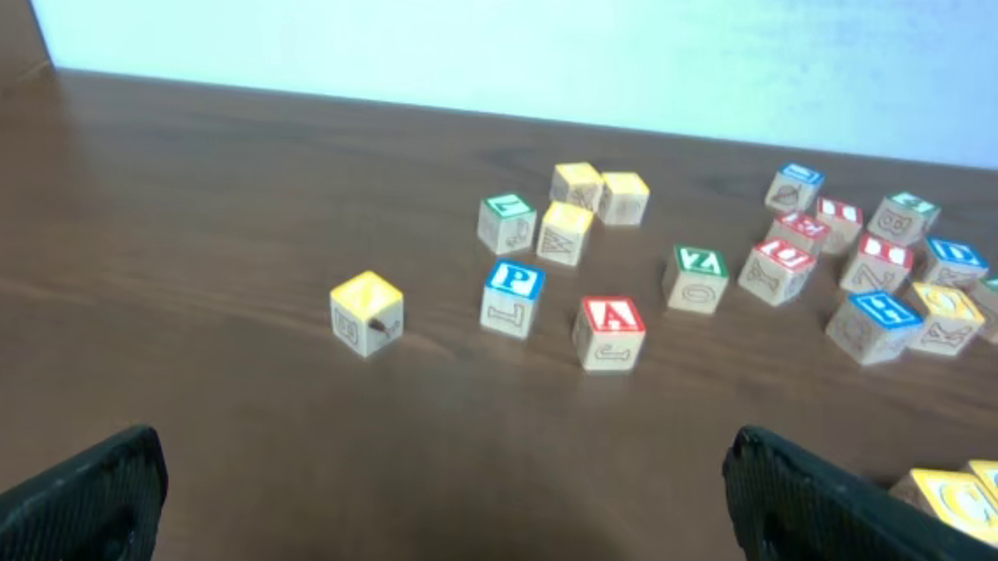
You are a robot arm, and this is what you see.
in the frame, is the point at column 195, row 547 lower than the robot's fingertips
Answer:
yes
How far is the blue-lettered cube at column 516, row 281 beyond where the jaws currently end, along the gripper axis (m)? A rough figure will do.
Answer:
0.22 m
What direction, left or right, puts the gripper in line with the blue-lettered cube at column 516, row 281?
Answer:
right
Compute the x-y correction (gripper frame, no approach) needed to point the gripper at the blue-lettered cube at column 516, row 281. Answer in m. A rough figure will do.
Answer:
right by 0.04 m; down by 0.08 m
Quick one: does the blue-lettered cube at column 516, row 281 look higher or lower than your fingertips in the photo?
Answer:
higher
